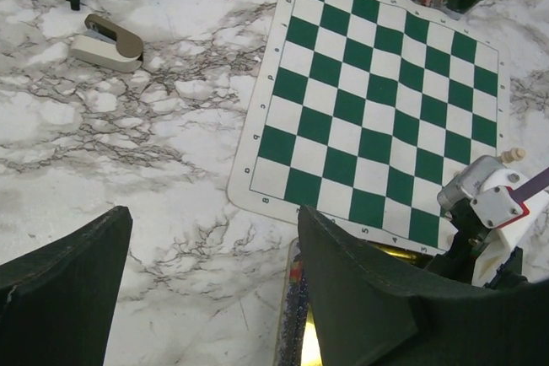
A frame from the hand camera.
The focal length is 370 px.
**Question:** distance from camera to the board at 378,110?
A. 873 mm
B. 426 mm
C. 1250 mm
D. 610 mm
**Answer:** B

**Question:** To grab the board at 378,110, do I steer left or right?
A. right
B. left
**Answer:** A

**Question:** Give me the range from the camera to the small cream pawn at 512,155.
A. 400 mm
B. 281 mm
C. 197 mm
**Answer:** A

**Question:** The gripper must shift which way to line up with the small cream pawn at 512,155, left or right?
A. left
B. right
**Answer:** B

